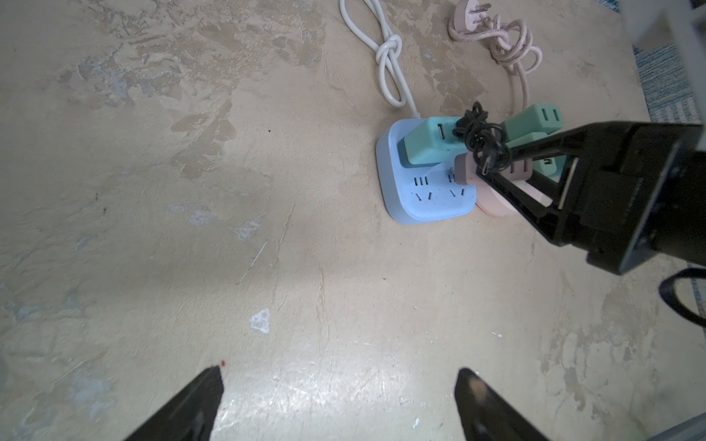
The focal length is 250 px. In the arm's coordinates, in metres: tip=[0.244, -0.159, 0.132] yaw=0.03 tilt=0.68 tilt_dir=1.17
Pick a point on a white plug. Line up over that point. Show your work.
White plug: pixel (471, 15)
Where the gripper would land: (289, 298)
Offset right in the picture ≈ 0.224 m
Offset up in the picture ≈ 0.317 m
Picture right, in the arm's axes = (cos(yaw), sin(yaw)) = (cos(0.03), sin(0.03)) = (1.000, 0.030)
Picture up, in the arm's axes = (-sin(yaw), cos(yaw)) = (-0.030, 1.000)
Move = offset right · picture right + offset up · picture up = 0.224 · (1.000, 0.030) + 0.317 · (-0.030, 1.000) = (0.214, 0.324) m
Goal = tip + move = (0.244, -0.159) + (0.214, 0.324) = (0.458, 0.165) m
Length of the move = √(0.214² + 0.324²) = 0.388 m
Lined up already (within 0.02 m)? 0.388 ≥ 0.02, so no
